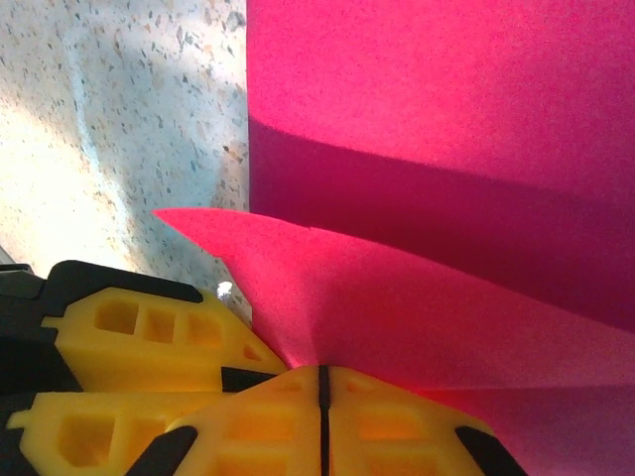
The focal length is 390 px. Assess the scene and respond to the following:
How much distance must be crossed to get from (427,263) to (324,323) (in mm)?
29

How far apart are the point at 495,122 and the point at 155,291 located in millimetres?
95

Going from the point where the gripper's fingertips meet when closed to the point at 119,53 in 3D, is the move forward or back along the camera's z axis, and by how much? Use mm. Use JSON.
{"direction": "forward", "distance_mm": 20}

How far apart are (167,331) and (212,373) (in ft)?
0.059

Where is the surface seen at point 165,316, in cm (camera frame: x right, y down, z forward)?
(-4.2, 2.1, 10.6)

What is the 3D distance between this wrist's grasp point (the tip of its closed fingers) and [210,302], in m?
0.044

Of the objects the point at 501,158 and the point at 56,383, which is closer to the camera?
the point at 501,158

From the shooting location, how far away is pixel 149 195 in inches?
5.25

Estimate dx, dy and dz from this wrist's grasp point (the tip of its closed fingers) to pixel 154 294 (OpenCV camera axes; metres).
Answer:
(-0.048, -0.020, 0.016)

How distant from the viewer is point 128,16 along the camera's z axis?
103 millimetres

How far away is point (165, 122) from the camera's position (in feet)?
0.362

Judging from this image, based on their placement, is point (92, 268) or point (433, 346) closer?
point (433, 346)

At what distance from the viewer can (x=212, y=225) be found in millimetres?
93

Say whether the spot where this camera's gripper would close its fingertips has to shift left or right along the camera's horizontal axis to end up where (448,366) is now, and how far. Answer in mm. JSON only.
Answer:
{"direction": "right", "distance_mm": 23}

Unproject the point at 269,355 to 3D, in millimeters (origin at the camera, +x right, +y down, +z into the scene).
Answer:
(-14, 33, 112)

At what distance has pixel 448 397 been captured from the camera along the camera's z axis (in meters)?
0.075

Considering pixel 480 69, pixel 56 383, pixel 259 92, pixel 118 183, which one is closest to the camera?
pixel 480 69

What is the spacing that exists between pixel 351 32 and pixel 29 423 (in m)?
0.092

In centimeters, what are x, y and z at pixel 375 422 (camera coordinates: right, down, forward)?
(1.0, 3.3, 7.0)

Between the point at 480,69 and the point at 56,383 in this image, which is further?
the point at 56,383

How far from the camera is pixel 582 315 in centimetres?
5.5

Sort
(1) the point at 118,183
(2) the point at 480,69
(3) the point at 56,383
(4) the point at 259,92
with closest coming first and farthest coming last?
(2) the point at 480,69, (4) the point at 259,92, (3) the point at 56,383, (1) the point at 118,183

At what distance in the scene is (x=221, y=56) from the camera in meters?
0.086

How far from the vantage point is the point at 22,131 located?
0.200 meters

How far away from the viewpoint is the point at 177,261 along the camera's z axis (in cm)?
13.7

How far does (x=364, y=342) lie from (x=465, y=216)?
0.114ft

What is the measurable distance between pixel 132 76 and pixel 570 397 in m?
0.130
